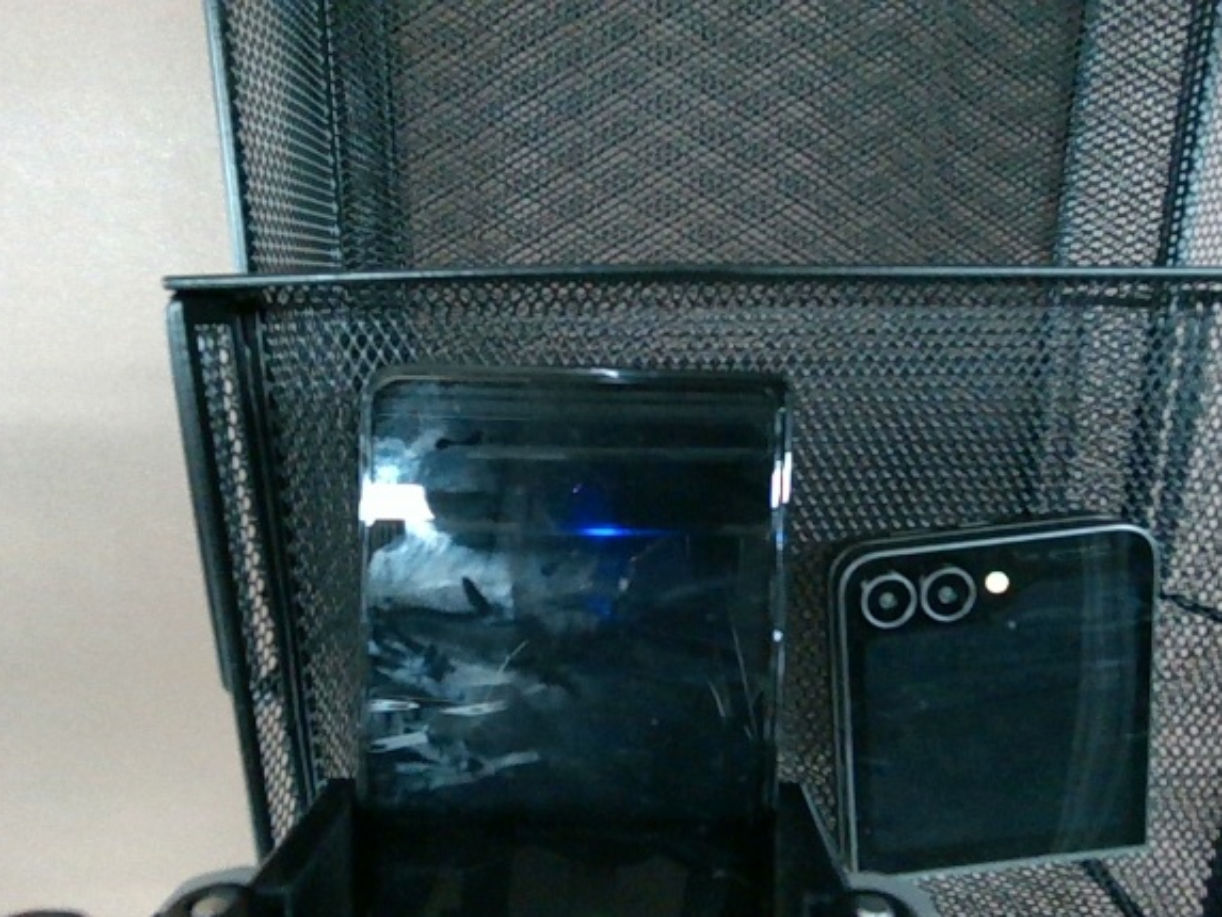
[INFO] estimated depth of the long slim black phone at pixel (x=574, y=587): 0.139 m
[INFO] true width of the small square black phone at pixel (x=990, y=696): 0.073 m
